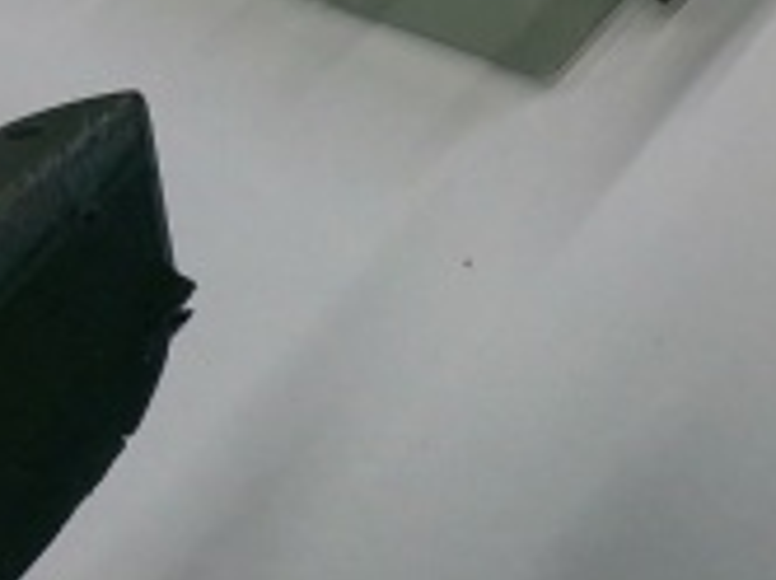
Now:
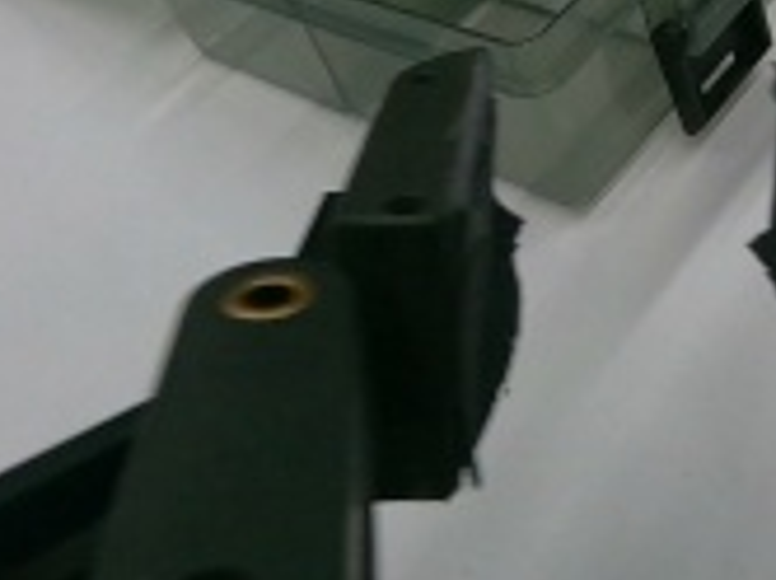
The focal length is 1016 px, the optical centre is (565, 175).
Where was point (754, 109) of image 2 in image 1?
out of view
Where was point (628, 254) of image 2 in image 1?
[597, 124]
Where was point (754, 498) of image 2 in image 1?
[730, 362]
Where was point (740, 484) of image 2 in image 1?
[715, 349]
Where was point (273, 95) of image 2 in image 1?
out of view
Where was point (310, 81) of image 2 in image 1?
out of view
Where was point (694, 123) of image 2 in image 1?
out of view
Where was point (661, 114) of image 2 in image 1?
out of view
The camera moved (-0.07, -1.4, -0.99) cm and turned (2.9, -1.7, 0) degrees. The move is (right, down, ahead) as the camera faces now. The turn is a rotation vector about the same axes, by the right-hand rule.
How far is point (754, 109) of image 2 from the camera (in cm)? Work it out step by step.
Same point in image 1: out of view, so can't triangulate
Estimated depth ≈ 19.8 cm
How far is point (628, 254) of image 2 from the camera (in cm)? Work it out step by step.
Same point in image 1: (597, 124)
Lens distortion: small
Corrected for the turn = (597, 124) rotated by (-2.9, 1.7, 0) degrees = (627, 175)
Parallax in y = 175 - 254 = -79 px
Pixels from centre = 175 - 175 = 0 px
Depth = (focal length × move down - pixels from centre × move ahead) / parallax = (1016 × (-1.4) - 0 × (-0.99)) / (-79) = (-1422.4 - 0) / (-79) = -1422.4 / (-79) = 18.0 cm
